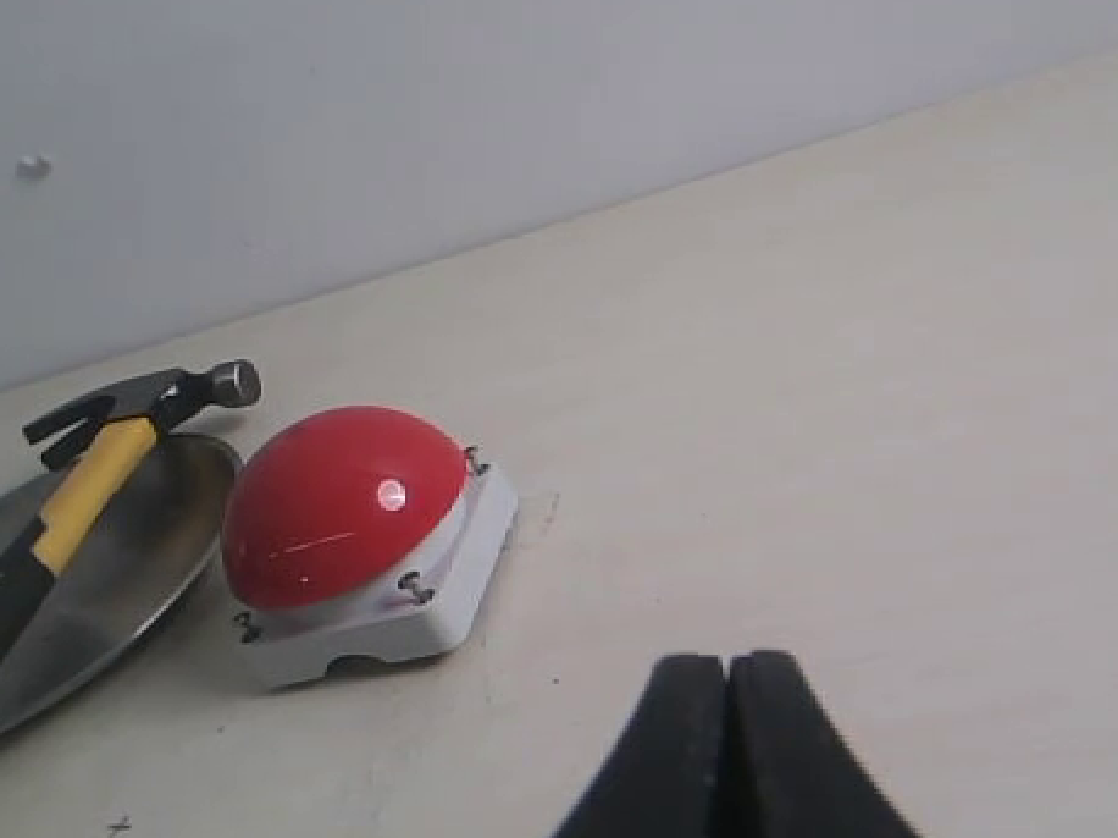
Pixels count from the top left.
**For grasp planning: is the width of the red button more than 5 centimeters?**
Yes.

**left or right: which way must the red button shift to be centred horizontally in the frame?**
Right.

